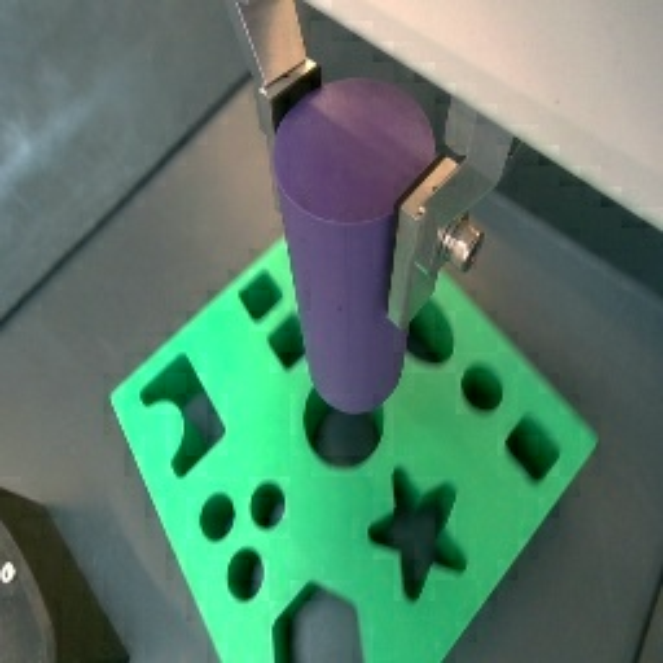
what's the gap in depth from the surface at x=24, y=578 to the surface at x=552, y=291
0.107 metres
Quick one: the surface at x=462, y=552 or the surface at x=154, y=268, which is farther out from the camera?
the surface at x=154, y=268
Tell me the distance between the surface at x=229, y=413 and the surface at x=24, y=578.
0.137 metres
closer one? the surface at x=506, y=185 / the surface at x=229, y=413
the surface at x=229, y=413
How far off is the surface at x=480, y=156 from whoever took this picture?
0.102 metres
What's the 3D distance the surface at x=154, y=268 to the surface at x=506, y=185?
0.341 metres
